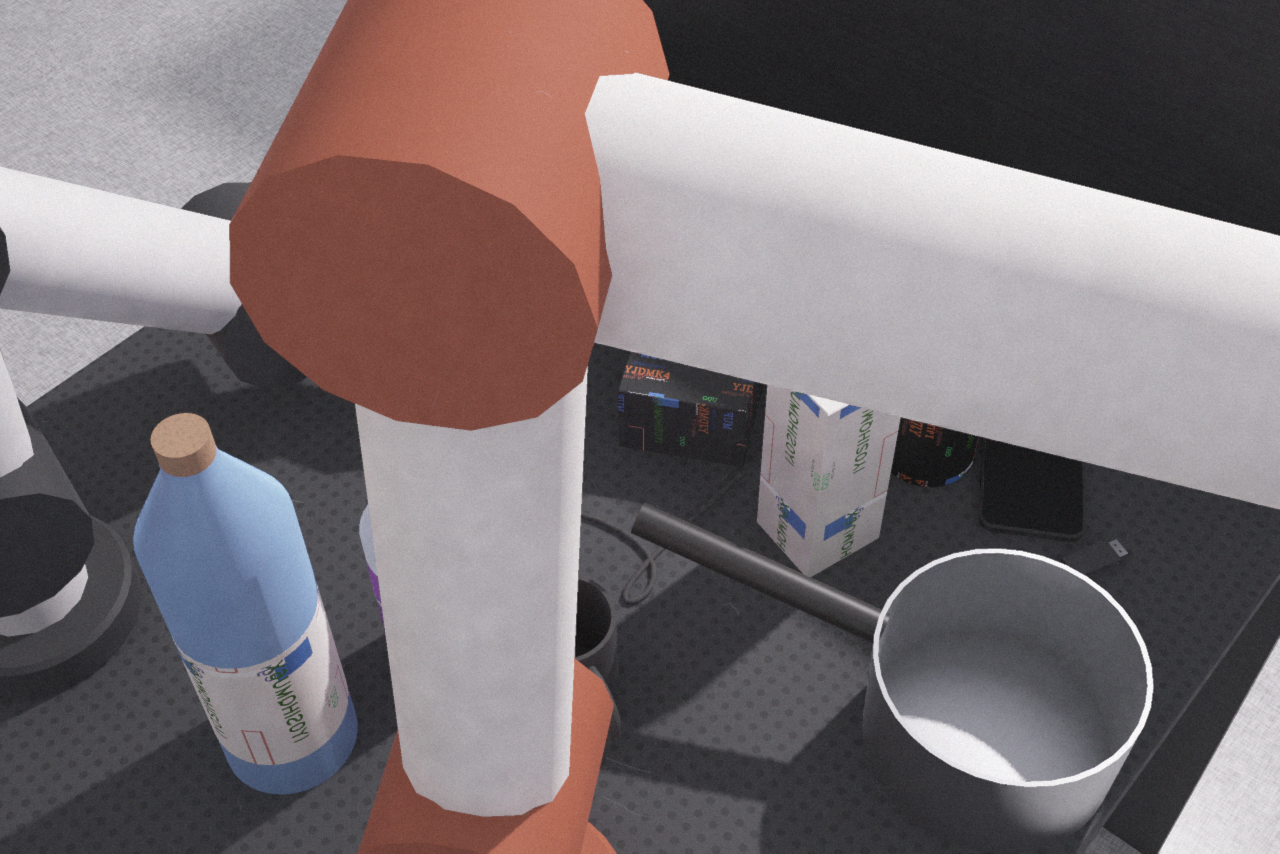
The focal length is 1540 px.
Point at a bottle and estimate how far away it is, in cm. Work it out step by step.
Pixel: (244, 611)
Endpoints: (170, 633), (312, 570)
Apparent size = sqrt((312 - 170)**2 + (633 - 570)**2) = 155 px
Physical size ~ 8.6 cm
Depth = focal length * physical size / apparent size = 1540 * 8.6 / 155 = 85.4 cm
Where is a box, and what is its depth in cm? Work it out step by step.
Pixel: (823, 476)
Endpoints: (760, 475), (885, 498)
Apparent size = sqrt((885 - 760)**2 + (498 - 475)**2) = 127 px
Physical size ~ 8.9 cm
Depth = focal length * physical size / apparent size = 1540 * 8.9 / 127 = 107.9 cm
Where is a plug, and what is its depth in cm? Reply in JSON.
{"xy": [1095, 558], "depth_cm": 110.3}
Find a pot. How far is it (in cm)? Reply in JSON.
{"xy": [974, 684], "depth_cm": 104.4}
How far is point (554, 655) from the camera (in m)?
0.649
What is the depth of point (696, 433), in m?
1.155
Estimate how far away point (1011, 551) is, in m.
1.004
